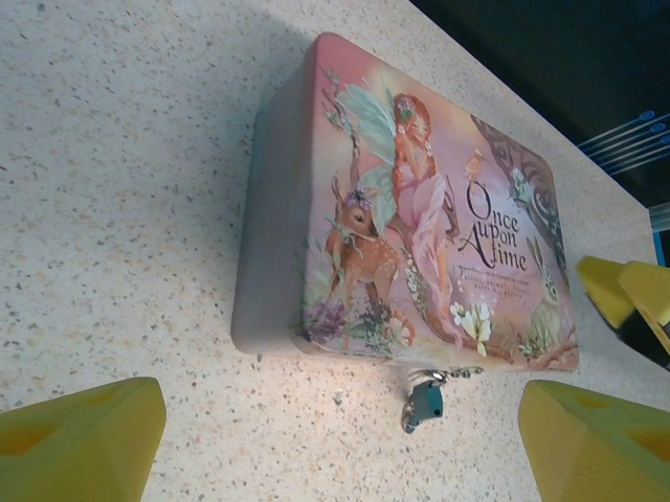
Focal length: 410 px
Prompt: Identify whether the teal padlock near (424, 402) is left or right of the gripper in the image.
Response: Right, judging by the image.

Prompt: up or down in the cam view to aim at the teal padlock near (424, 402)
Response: In the picture, down.

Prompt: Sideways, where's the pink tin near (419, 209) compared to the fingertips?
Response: Just about 45 mm to the right.

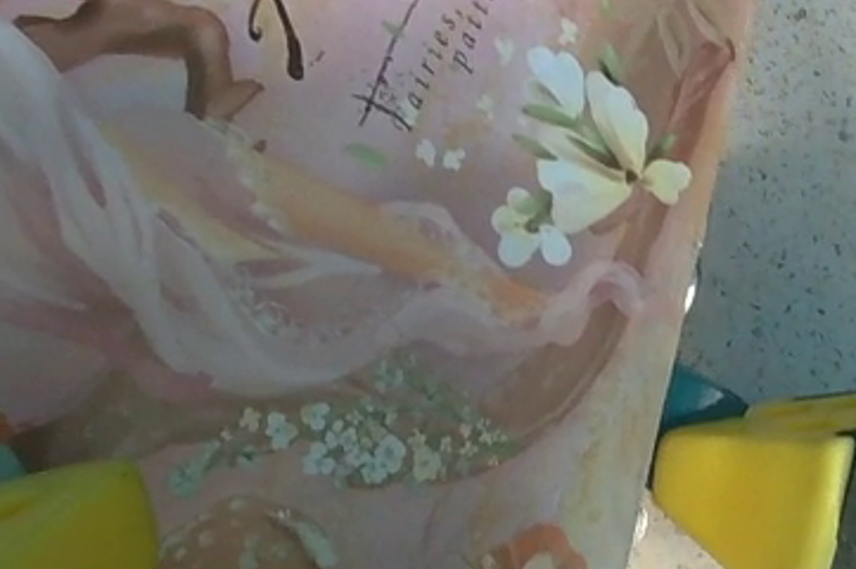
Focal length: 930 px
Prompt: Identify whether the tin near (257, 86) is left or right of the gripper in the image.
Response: Left, judging by the image.

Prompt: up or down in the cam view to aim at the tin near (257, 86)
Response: In the picture, up.

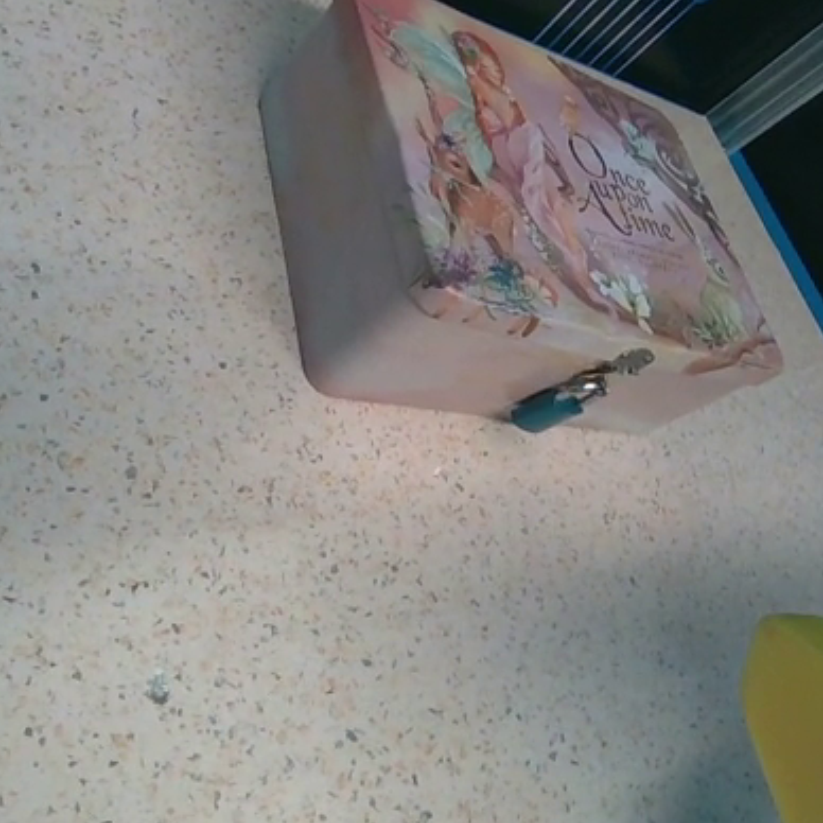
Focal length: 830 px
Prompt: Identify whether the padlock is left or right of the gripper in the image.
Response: Right, judging by the image.

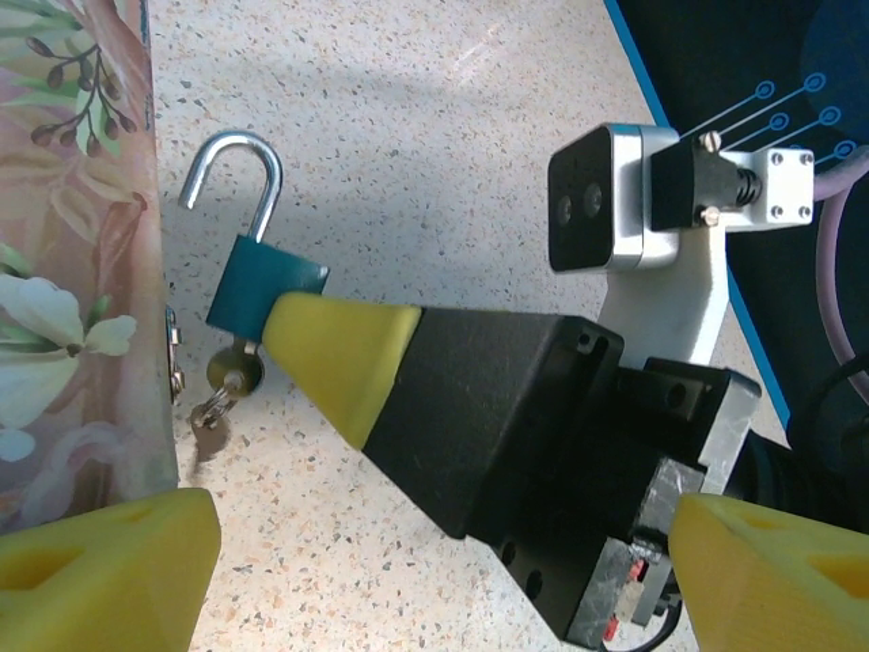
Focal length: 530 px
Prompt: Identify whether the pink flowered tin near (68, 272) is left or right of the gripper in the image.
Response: Left, judging by the image.

